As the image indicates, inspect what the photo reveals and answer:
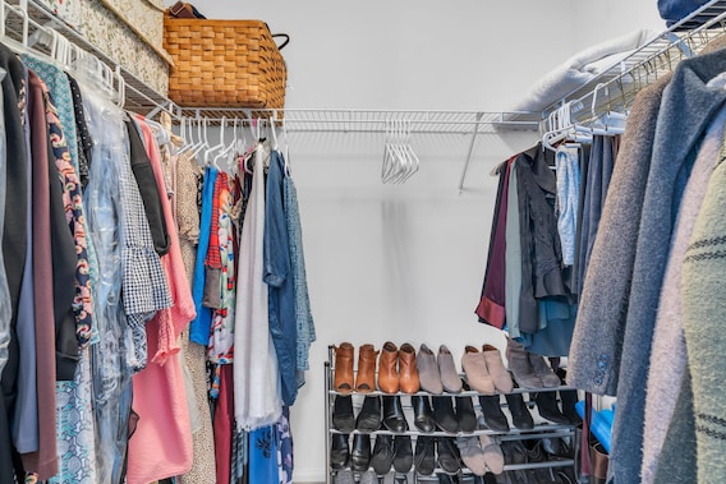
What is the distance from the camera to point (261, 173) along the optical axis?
50.0 inches

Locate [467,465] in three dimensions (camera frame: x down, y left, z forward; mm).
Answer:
(960, -448, 1529)

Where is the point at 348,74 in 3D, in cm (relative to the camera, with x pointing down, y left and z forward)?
(-82, 7, 182)

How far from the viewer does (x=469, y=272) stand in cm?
182

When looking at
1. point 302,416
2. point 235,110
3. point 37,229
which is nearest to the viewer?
point 37,229

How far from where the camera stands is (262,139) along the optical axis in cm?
133

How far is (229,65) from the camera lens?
56.8 inches

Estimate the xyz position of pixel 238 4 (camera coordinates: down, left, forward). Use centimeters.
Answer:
(-116, 61, 182)

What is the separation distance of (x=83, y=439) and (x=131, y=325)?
242 mm

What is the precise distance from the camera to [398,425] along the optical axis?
5.02 feet

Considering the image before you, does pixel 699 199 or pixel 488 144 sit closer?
pixel 699 199

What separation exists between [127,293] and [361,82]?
4.74 feet

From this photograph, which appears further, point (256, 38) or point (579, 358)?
point (256, 38)

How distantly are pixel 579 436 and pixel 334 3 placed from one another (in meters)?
2.32

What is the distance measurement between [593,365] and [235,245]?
1.13 metres

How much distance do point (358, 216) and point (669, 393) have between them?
1.47 metres

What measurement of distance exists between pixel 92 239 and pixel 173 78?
0.97 meters

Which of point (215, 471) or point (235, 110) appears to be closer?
point (215, 471)

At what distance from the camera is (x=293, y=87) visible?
1823 mm

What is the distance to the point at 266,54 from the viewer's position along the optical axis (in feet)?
4.95

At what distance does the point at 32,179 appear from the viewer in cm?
60

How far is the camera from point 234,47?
144 cm

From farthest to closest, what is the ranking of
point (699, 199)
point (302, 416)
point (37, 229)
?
point (302, 416)
point (37, 229)
point (699, 199)
